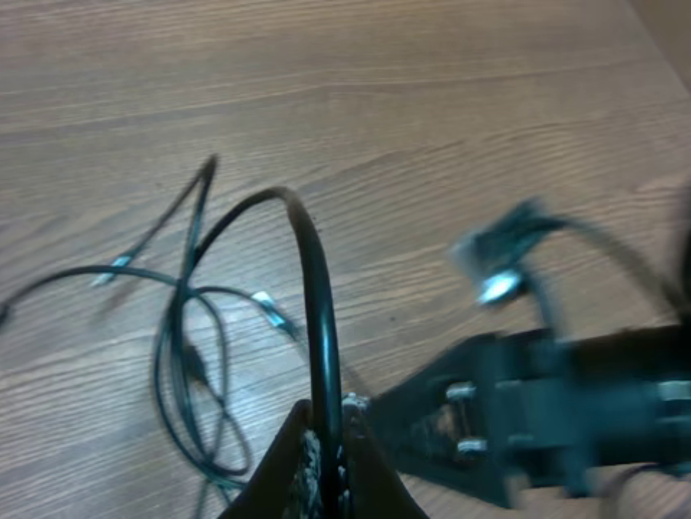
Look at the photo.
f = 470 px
Input: the camera and the point at (521, 182) more than 120 centimetres apart? Reply YES or NO.
Output: NO
Input: Tell me: the point at (353, 286) or the point at (660, 32), which is nearer the camera?
Output: point at (353, 286)
Input: Is it the case that the point at (408, 463) lies farther from the camera than the point at (41, 35)? Reply YES or NO.
Output: NO
Input: How much distance lies between the point at (521, 182) and the point at (353, 286), point to point? Answer in centimetres. Round it.
Output: 28
